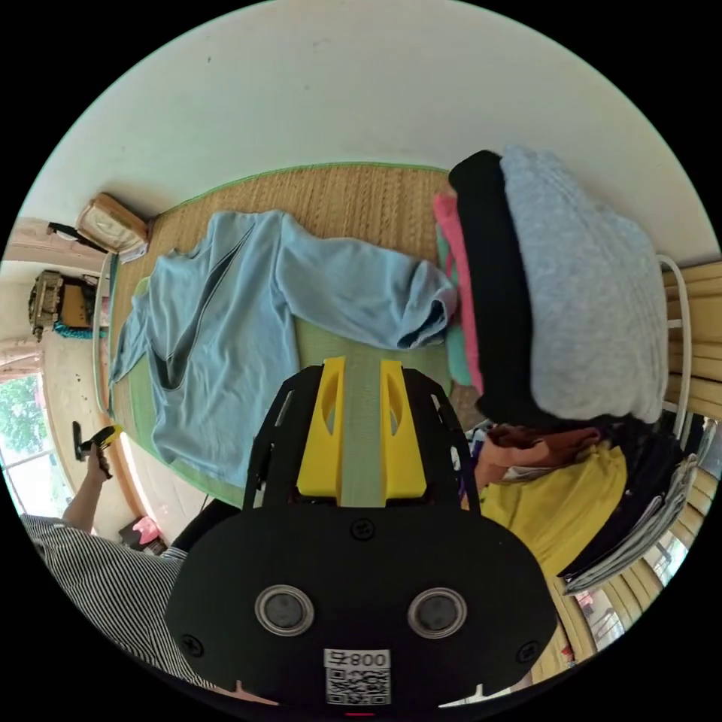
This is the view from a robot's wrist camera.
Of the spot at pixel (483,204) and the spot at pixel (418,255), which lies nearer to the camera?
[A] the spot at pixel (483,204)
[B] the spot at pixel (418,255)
A
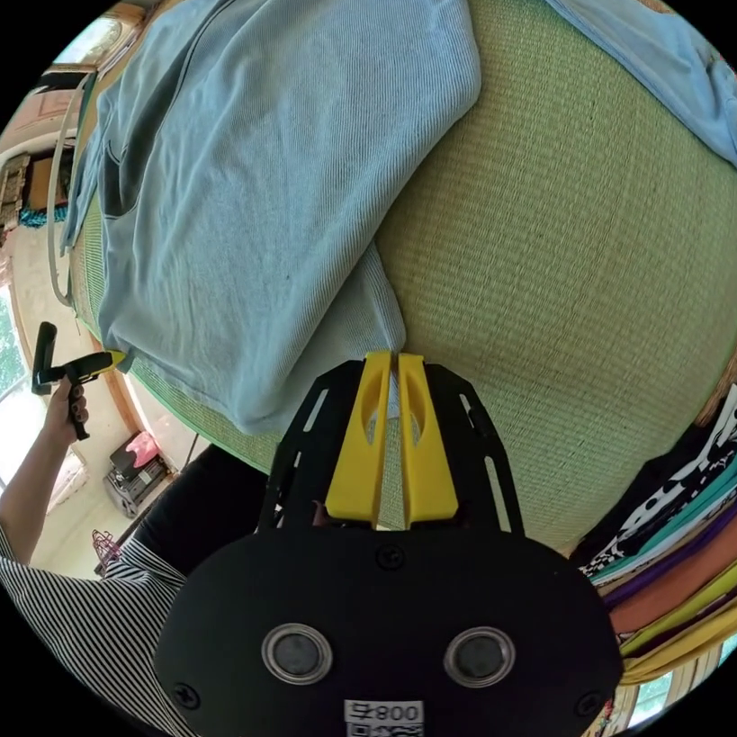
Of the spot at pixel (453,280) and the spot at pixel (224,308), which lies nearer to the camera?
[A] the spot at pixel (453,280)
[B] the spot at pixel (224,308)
A
